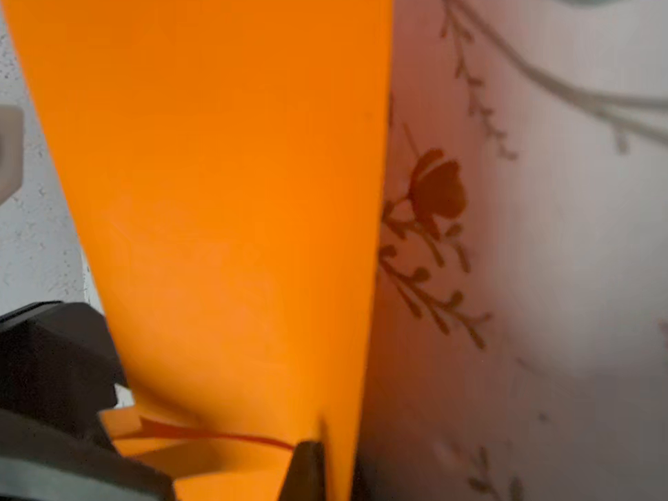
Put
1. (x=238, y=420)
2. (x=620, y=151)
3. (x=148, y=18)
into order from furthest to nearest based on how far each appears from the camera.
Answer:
1. (x=238, y=420)
2. (x=148, y=18)
3. (x=620, y=151)

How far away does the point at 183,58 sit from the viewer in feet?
0.256

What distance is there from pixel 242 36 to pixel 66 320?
0.130 metres

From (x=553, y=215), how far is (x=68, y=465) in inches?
4.35

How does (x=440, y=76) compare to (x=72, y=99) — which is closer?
(x=440, y=76)

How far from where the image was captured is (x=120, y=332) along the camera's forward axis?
12.0 cm

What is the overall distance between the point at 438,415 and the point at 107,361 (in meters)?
0.116

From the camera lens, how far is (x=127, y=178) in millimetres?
96

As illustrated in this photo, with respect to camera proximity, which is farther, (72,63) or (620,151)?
(72,63)

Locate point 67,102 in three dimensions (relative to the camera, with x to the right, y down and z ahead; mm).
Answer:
(-57, -30, 96)

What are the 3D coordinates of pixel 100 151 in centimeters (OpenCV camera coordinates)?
(-5.0, -2.0, 9.7)

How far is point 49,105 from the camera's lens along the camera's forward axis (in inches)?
3.93

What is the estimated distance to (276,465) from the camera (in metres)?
0.105

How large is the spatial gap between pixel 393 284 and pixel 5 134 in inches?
4.91

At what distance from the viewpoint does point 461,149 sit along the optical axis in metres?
0.065

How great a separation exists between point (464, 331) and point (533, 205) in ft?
0.070

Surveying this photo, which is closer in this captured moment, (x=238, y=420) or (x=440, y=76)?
(x=440, y=76)

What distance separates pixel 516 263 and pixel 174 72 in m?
0.064

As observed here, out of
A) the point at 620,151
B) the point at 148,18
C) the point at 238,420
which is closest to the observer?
the point at 620,151

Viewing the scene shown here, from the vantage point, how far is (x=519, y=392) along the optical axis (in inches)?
2.49

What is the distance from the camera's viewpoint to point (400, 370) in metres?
0.083

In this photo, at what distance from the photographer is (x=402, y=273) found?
0.079 meters

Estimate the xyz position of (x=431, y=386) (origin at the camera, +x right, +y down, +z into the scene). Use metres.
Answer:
(0.016, 0.020, 0.077)
